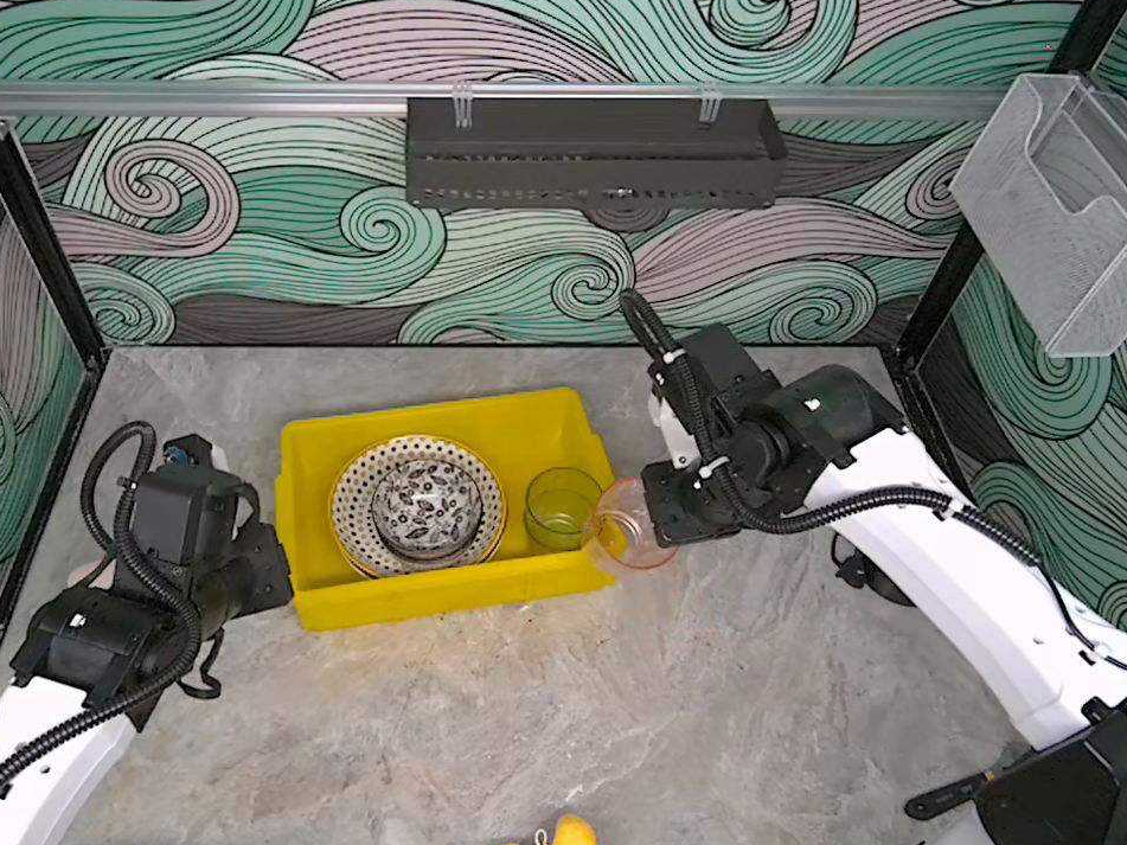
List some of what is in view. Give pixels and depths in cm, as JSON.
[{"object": "black leaf patterned bowl", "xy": [424, 509], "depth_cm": 96.1}, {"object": "dotted plate yellow rim", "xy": [407, 505], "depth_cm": 95.9}]
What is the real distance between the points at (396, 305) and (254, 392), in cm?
23.2
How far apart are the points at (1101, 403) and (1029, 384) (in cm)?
11.8
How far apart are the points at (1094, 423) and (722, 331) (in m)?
0.59
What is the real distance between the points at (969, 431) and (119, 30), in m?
1.15
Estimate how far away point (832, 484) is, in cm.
51.1
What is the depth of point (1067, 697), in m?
0.43
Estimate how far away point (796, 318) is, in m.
1.24
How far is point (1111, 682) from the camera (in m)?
0.43
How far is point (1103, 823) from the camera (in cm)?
41.8
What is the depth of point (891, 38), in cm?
92.9
